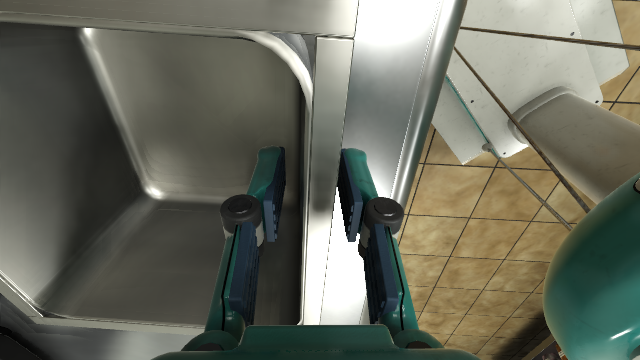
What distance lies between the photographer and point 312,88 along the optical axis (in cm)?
6.9

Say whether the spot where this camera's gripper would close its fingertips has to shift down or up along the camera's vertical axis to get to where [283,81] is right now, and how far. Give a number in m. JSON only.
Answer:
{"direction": "up", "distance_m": 0.059}

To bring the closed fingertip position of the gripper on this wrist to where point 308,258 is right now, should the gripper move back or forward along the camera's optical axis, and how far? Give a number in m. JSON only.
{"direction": "back", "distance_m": 0.029}

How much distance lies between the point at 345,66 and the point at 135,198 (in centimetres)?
20.1

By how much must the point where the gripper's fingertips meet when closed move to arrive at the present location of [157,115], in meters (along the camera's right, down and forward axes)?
(-0.101, -0.043, 0.038)

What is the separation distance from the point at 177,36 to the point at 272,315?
0.162 metres

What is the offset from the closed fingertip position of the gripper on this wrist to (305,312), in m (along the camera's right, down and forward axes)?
(-0.003, 0.064, -0.004)

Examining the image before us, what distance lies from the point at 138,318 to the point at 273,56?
162 millimetres

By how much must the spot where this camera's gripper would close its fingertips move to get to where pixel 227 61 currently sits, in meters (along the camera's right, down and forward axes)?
(-0.048, -0.068, 0.016)

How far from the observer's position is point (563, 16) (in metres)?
0.653

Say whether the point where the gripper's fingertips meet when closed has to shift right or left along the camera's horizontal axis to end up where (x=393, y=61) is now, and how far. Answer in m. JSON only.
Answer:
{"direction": "right", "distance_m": 0.045}

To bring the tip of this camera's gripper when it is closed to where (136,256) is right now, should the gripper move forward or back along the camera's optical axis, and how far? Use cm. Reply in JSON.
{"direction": "forward", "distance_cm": 4.0}

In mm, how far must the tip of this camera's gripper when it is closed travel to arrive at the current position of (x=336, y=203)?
84

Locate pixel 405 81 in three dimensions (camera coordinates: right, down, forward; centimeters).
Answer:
(5.0, -5.8, 15.8)

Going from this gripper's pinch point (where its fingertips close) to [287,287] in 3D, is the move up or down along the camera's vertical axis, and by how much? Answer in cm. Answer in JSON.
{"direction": "down", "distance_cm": 6.4}

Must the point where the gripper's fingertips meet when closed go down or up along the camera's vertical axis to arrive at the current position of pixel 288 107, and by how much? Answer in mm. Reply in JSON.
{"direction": "up", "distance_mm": 46}

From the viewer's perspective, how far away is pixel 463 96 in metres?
0.778

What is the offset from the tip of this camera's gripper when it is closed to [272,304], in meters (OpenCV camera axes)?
(-0.024, 0.071, 0.022)

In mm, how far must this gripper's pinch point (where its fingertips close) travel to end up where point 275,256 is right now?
72

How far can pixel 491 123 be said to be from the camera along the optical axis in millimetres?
822
